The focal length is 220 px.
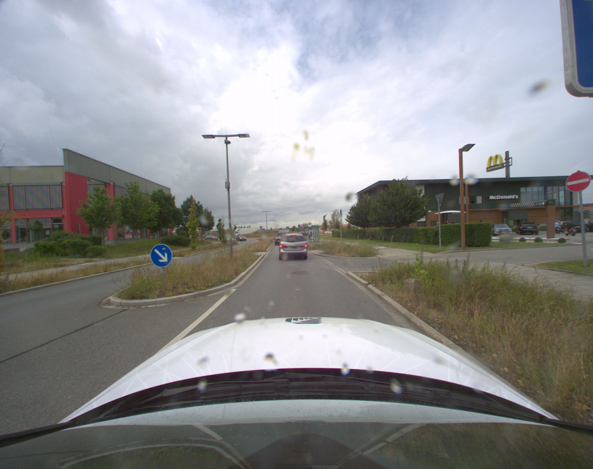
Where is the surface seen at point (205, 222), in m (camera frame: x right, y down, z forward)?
(-21.39, -2.31, 49.69)

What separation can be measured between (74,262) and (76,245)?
301 cm

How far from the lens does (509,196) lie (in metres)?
40.0

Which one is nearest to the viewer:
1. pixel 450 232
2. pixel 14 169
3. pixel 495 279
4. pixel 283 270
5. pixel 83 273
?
pixel 495 279

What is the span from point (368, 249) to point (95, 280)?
13.6 m

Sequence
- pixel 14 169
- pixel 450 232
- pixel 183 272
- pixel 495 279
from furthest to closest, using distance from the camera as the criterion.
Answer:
pixel 14 169 → pixel 450 232 → pixel 183 272 → pixel 495 279

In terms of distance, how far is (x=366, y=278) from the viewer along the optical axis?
6.79 m

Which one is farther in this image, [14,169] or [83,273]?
[14,169]

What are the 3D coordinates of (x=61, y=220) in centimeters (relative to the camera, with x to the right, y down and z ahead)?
(-4018, -202, 3723)

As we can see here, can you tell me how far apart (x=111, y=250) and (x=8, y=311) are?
941 inches

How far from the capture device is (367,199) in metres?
33.1

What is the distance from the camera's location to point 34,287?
8.01 meters

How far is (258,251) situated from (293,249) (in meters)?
8.32

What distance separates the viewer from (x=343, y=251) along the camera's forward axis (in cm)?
1488

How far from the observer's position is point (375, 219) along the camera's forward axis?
23.2m

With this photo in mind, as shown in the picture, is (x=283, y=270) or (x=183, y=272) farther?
(x=283, y=270)

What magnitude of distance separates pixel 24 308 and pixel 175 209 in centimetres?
2857

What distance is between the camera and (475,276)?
18.4 feet

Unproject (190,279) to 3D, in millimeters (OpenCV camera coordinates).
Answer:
(-3133, 1279, 6287)

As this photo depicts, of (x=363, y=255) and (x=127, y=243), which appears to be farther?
(x=127, y=243)

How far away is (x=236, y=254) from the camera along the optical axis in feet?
47.2

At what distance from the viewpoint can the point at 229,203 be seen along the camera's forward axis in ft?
40.5

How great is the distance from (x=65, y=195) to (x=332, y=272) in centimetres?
4181
